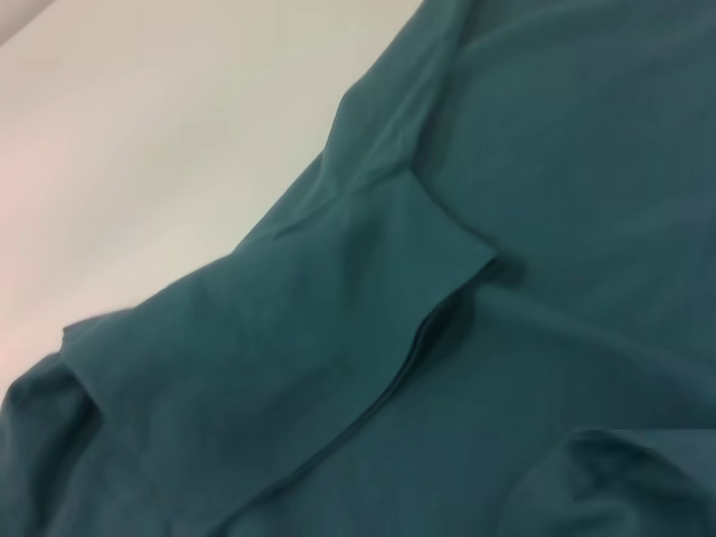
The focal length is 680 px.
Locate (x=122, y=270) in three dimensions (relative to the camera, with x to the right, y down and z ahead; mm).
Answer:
(-141, 0, 395)

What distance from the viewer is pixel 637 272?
282mm

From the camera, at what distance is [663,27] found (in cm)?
35.9

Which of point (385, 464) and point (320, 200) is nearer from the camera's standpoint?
point (385, 464)

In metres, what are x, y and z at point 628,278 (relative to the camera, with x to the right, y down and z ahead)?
(0.109, 0.003, 0.282)

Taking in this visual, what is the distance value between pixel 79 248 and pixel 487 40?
0.28 m

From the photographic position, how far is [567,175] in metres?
0.32

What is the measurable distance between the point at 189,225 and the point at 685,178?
0.26 metres

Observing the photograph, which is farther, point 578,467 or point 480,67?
point 480,67

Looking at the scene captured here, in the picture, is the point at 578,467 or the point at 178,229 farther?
the point at 178,229

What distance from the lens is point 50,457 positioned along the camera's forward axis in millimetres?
321

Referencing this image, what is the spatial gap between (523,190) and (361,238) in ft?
0.27

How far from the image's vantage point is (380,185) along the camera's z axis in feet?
1.17

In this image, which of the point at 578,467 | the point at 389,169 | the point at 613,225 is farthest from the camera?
the point at 389,169

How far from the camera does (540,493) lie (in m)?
0.24

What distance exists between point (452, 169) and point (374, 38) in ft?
0.47

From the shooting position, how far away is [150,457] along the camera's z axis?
30.2 cm

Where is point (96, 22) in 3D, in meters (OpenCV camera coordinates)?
(-0.230, -0.212, 0.587)

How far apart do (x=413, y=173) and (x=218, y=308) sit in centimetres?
12.1

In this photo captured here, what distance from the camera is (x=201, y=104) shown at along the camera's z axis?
46.6cm

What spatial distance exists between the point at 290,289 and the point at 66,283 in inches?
6.35

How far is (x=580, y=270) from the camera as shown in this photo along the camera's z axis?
11.46 inches

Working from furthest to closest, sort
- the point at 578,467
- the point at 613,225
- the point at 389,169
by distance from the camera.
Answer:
the point at 389,169
the point at 613,225
the point at 578,467
